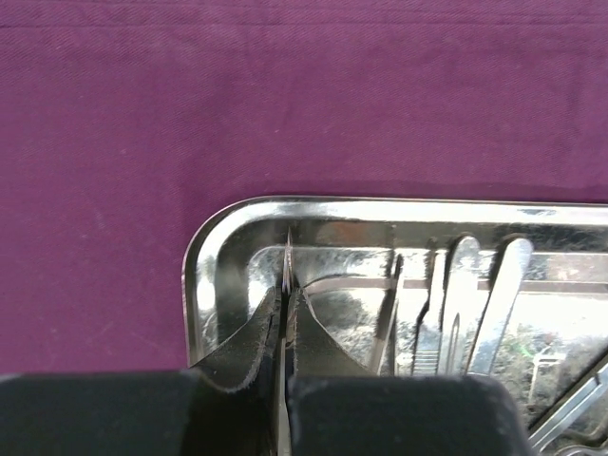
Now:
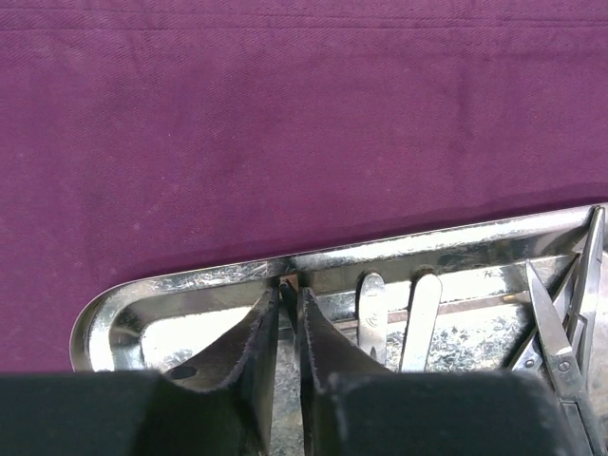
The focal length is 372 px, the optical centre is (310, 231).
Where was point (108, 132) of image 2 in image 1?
[217, 128]
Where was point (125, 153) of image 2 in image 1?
[233, 148]
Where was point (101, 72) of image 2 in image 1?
[212, 67]
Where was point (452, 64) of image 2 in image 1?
[566, 60]
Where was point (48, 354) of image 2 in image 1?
[145, 345]
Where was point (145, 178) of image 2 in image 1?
[252, 173]
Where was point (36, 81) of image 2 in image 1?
[146, 76]
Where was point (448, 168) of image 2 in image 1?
[552, 164]
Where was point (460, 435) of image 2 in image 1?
on the gripper
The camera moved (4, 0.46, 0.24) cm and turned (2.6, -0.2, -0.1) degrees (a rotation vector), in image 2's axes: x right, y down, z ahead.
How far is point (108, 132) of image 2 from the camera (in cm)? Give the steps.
In image 1: (217, 128)
Lens distortion: small
Without the rotation = (217, 128) rotated by (-2.6, 0.2, 0.1) degrees = (220, 146)
Disparity in x = 220 - 108 = 112 px
Pixels from centre = 220 - 310 = -90 px
Depth = (focal length · move right - pixels from centre · move ahead) / disparity = (372 · 4 - (-90) · 0.24) / 112 = (1488 - (-21.6)) / 112 = 1509.6 / 112 = 13.5 cm
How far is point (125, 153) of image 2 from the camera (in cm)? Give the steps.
In image 1: (233, 148)
Lens distortion: small
Without the rotation = (233, 148) rotated by (-2.6, 0.2, 0.1) degrees = (235, 165)
Disparity in x = 235 - 125 = 110 px
Pixels from centre = 235 - 310 = -75 px
Depth = (focal length · move right - pixels from centre · move ahead) / disparity = (372 · 4 - (-75) · 0.24) / 110 = (1488 - (-18)) / 110 = 1506 / 110 = 13.7 cm
